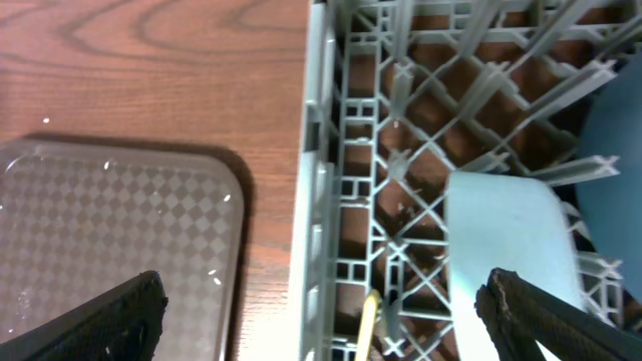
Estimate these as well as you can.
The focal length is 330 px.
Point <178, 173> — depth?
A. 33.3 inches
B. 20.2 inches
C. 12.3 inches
C
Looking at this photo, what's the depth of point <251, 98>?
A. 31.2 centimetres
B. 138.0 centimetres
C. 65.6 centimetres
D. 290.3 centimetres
A
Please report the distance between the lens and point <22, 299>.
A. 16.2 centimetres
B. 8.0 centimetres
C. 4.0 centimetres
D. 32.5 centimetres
D
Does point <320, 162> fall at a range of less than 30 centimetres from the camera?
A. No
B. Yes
B
